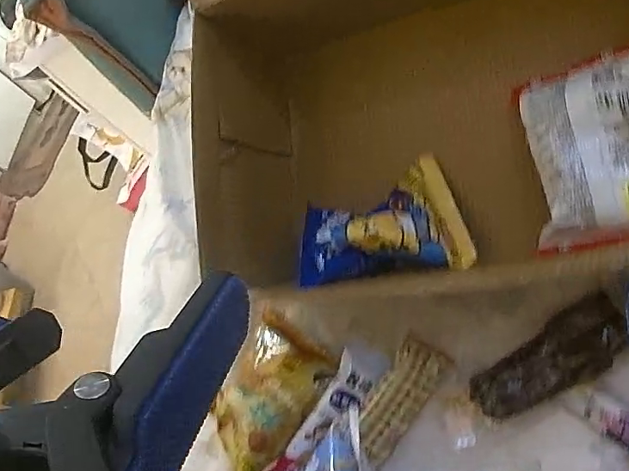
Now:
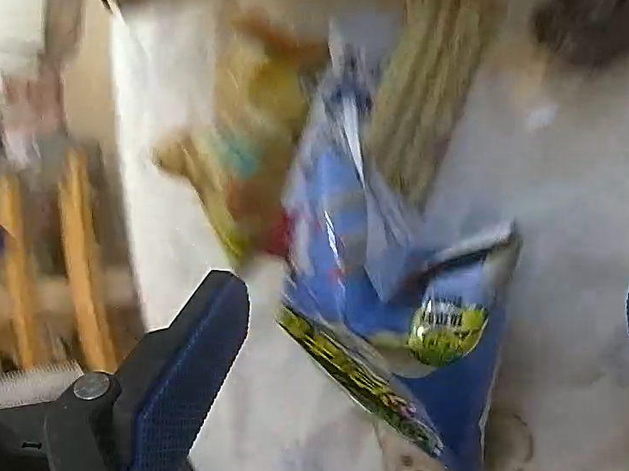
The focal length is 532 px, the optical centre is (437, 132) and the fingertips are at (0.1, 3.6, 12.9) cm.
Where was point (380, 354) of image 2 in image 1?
out of view
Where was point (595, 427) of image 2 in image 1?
out of view
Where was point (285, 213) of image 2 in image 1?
[286, 457]
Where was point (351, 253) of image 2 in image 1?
out of view
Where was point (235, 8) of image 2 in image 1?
[273, 313]
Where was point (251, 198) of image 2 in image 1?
[266, 442]
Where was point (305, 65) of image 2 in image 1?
[321, 373]
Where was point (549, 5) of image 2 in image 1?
[482, 377]
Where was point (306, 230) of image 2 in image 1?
out of view
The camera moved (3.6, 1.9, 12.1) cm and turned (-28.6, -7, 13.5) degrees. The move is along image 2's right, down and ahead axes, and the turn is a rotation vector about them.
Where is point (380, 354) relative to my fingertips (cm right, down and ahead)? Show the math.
Match in image 1: out of view, so can't triangulate
Depth by eye: about 14.0 cm
Right of the camera: about -1.6 cm
Down from the camera: about 6.3 cm
Offset = (right, down, depth) - fingertips = (-1.6, 6.3, 14.0) - (0.1, 3.6, 12.9) = (-1.7, 2.7, 1.1) cm
Would closing now pinch that exact spot? no
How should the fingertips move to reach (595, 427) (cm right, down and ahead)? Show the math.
Match in image 1: out of view, so can't triangulate
Depth by eye: about 14.7 cm
Right of the camera: about 5.1 cm
Down from the camera: about 9.5 cm
Offset = (right, down, depth) - fingertips = (5.1, 9.5, 14.7) - (0.1, 3.6, 12.9) = (5.0, 5.9, 1.8) cm
Would closing now pinch that exact spot? no
